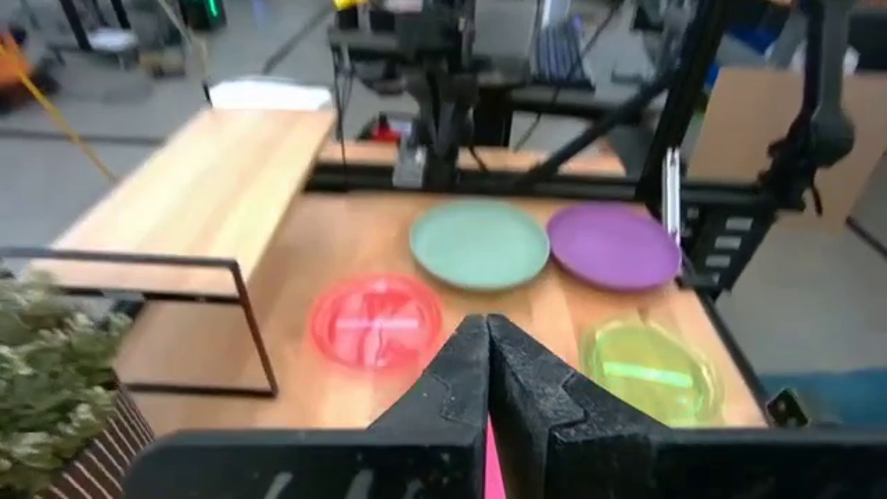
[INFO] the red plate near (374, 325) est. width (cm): 15.4
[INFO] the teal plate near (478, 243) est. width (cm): 19.4
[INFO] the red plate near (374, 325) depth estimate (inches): 21.4
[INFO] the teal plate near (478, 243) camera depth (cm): 66.2
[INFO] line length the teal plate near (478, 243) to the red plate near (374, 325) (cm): 20.6
